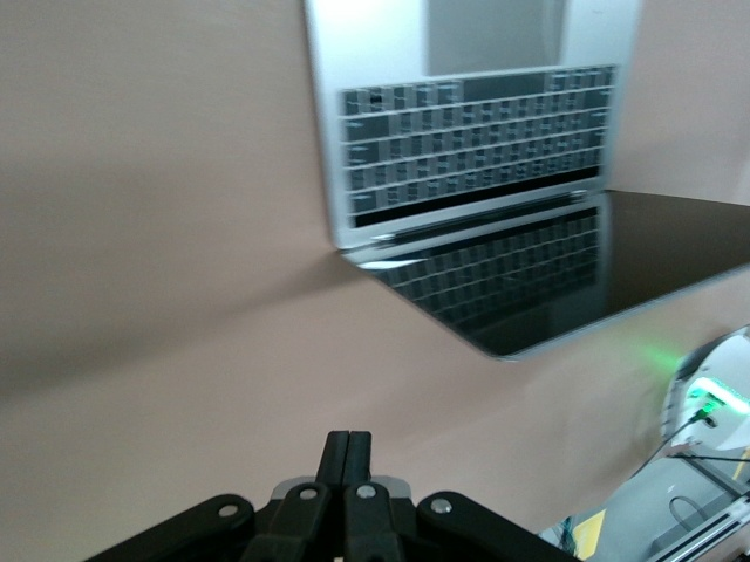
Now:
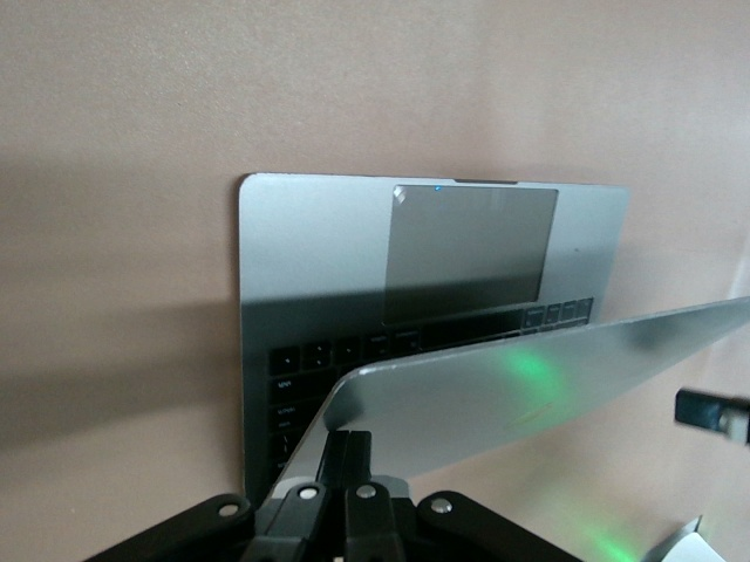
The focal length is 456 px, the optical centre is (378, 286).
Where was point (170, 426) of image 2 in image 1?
[275, 156]
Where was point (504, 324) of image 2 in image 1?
[530, 86]
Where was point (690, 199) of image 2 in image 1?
out of view
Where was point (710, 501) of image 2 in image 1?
out of view
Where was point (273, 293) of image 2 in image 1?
[338, 40]
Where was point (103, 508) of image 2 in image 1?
[238, 220]
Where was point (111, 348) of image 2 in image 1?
[229, 85]
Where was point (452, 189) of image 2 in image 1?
out of view
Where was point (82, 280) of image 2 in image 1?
[204, 25]
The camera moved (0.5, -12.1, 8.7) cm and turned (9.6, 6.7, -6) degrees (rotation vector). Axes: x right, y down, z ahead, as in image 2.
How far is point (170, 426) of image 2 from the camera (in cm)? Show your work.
Match in image 1: (275, 156)
Lens distortion: small
Corrected for the turn = (275, 156) rotated by (-9.6, -6.7, 6) degrees = (232, 220)
Parallax in y = 220 − 426 = -206 px
Pixels from centre = 220 − 286 = -66 px
Depth = (focal length × move down − pixels from centre × move ahead) / parallax = (456 × (-12.1) − (-66) × 8.7) / (-206) = (-5517.6 − (-574.2)) / (-206) = -4943.4 / (-206) = 24.0 cm
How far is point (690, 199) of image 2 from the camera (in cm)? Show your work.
Match in image 1: out of view, so can't triangulate
Estimated depth ≈ 42.4 cm
